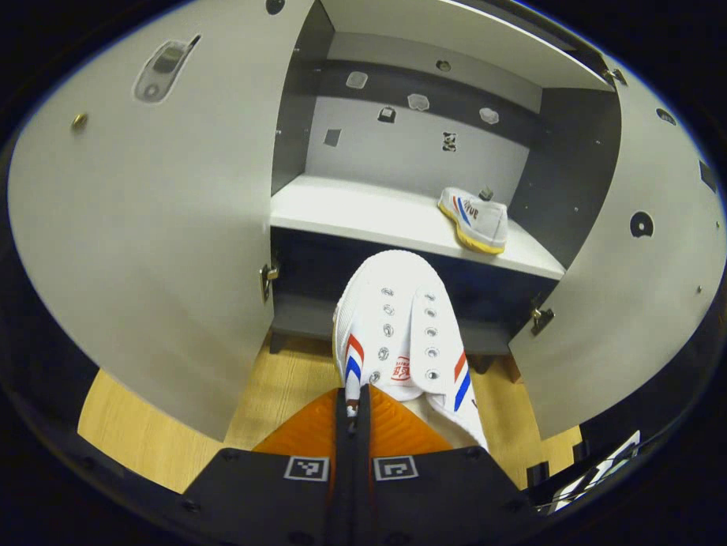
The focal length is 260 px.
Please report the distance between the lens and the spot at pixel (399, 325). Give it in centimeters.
Maybe 15.7 cm.
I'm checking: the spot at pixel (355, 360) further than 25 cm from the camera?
No.
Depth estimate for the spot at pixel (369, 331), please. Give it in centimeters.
The spot at pixel (369, 331) sits about 15.0 cm away.
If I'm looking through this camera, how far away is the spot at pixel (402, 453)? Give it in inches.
Roughly 2.7 in from the viewpoint.
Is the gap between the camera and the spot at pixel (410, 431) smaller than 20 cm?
Yes.
